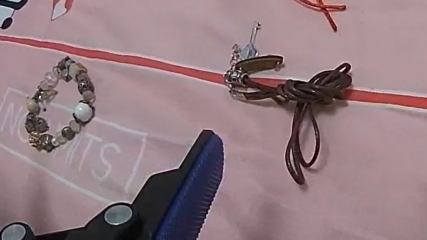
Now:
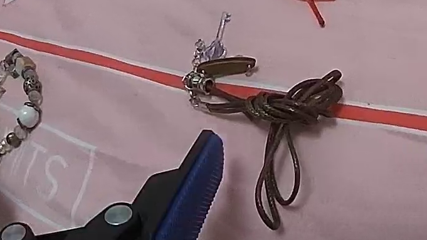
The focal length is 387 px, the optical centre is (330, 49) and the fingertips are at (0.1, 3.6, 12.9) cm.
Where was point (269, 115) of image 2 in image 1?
[295, 97]
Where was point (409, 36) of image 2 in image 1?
[405, 36]
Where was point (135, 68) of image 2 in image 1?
[180, 68]
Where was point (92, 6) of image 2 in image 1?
[138, 19]
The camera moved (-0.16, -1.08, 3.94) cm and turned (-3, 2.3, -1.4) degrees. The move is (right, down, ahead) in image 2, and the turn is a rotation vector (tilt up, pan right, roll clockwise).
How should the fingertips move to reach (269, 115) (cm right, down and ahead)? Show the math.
Match in image 1: (295, 97)
Lens distortion: small
With the camera's turn undone = (295, 97) rotated by (3, -2.3, 1.4) degrees = (279, 76)
Disparity in y = 76 - 115 = -39 px
Pixels from centre = 76 - 49 = 27 px
Depth = (focal length * move down - pixels from centre * move ahead) / disparity = (387 * (-1.08) - 27 * 3.94) / (-39) = (-417.96 - 106.38) / (-39) = -524.34 / (-39) = 13.4 cm
Right of the camera = (x - centre x) * depth / focal length = (269 - 330) * 13.4 / 387 = -2.1 cm
Down from the camera = (y - centre y) * depth / focal length = (115 - 49) * 13.4 / 387 = 2.3 cm
From the fingertips = (right, down, depth) - fingertips = (-2.1, 2.3, 13.4) - (0.1, 3.6, 12.9) = (-2.2, -1.3, 0.5) cm
Between the fingers? maybe
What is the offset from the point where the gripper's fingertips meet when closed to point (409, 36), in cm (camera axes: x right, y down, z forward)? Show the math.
Match in image 1: (405, 36)
Lens distortion: small
With the camera's turn undone = (405, 36) rotated by (3, -2.3, 1.4) degrees = (390, 17)
Disparity in x = 390 - 409 = -19 px
Pixels from centre = 390 - 330 = 60 px
Depth = (focal length * move right - pixels from centre * move ahead) / disparity = (387 * (-0.16) - 60 * 3.94) / (-19) = (-61.92 - 236.4) / (-19) = -298.32 / (-19) = 15.7 cm
Right of the camera = (x - centre x) * depth / focal length = (409 - 330) * 15.7 / 387 = 3.2 cm
Down from the camera = (y - centre y) * depth / focal length = (36 - 49) * 15.7 / 387 = -0.5 cm
From the fingertips = (right, down, depth) - fingertips = (3.2, -0.5, 15.7) - (0.1, 3.6, 12.9) = (3.1, -4.1, 2.8) cm
Between the fingers? no
